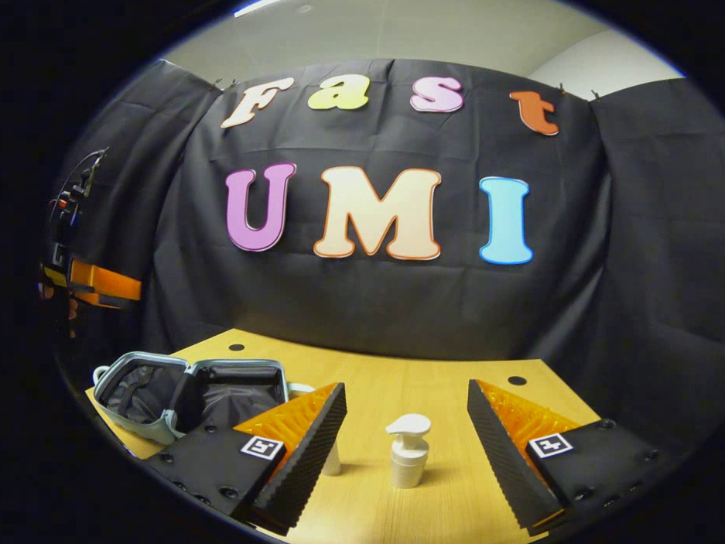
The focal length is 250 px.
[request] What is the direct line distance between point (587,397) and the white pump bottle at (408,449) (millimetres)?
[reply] 813 mm.
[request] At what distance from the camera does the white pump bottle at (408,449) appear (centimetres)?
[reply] 21.7 cm.
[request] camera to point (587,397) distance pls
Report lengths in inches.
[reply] 19.0 in.
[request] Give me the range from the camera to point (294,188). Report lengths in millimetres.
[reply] 732 mm.
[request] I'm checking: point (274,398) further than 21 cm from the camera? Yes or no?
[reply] Yes.
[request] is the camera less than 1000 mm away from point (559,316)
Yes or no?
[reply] Yes.
